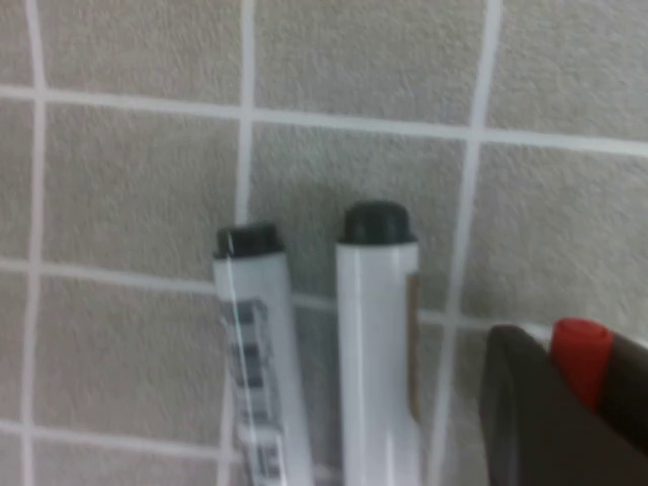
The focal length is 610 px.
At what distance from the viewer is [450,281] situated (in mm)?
135

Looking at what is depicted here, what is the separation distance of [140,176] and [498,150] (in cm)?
8.0

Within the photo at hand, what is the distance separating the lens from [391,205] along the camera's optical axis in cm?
12.5

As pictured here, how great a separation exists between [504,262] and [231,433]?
0.076 metres

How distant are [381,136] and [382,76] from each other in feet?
0.041

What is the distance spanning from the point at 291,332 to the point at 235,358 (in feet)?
0.045

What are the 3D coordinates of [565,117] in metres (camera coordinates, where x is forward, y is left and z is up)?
(0.126, -0.051, 0.027)

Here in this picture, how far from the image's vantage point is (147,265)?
146mm

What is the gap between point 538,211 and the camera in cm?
13.0

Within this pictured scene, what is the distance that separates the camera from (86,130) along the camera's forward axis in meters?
0.143

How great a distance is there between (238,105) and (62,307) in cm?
6.6

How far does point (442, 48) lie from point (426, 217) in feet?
0.116

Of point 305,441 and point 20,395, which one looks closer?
point 305,441

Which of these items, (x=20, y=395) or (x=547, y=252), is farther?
(x=20, y=395)

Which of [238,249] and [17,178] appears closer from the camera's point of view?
[238,249]

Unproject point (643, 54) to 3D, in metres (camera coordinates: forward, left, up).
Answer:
(0.122, -0.065, 0.039)

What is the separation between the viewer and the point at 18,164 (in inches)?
5.79

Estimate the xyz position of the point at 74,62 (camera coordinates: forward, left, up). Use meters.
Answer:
(0.141, 0.055, 0.043)

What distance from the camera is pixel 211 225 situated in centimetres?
14.2

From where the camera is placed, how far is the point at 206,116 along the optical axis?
13.8cm

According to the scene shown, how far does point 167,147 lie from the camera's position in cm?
14.1
